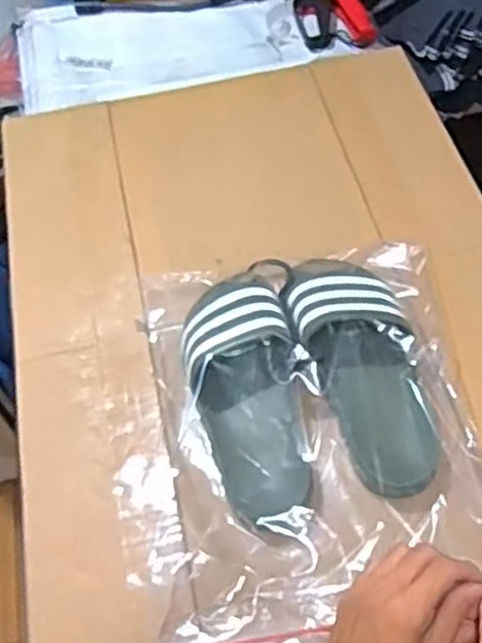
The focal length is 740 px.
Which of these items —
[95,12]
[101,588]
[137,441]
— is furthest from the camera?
[95,12]

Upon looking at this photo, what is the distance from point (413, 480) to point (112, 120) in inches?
23.28

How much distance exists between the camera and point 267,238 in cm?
79.5

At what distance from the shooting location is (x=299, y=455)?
0.610 metres

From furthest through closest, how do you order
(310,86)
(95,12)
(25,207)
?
(95,12), (310,86), (25,207)

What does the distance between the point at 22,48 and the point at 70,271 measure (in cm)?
42.4

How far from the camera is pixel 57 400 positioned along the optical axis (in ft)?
2.311

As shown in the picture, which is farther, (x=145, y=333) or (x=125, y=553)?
(x=145, y=333)

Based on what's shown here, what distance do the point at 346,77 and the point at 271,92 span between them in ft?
0.313

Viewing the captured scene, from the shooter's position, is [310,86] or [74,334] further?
[310,86]

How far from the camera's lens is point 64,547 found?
623 millimetres

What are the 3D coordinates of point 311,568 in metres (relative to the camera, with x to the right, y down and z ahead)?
(0.056, 0.195, 0.571)

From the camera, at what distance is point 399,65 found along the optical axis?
93.0 cm

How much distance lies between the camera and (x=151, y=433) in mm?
674

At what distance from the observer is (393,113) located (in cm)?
86.7

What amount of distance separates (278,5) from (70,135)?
337 millimetres

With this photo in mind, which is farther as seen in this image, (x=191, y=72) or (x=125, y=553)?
(x=191, y=72)

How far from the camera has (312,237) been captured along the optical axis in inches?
30.85

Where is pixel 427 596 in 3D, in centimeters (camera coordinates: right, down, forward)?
(12.7, 18.7, 48.0)

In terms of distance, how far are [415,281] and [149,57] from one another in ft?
1.690

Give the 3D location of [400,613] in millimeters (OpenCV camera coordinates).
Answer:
(107, 197, 477)

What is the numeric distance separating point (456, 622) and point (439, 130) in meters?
0.560

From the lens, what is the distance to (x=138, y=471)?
0.651m
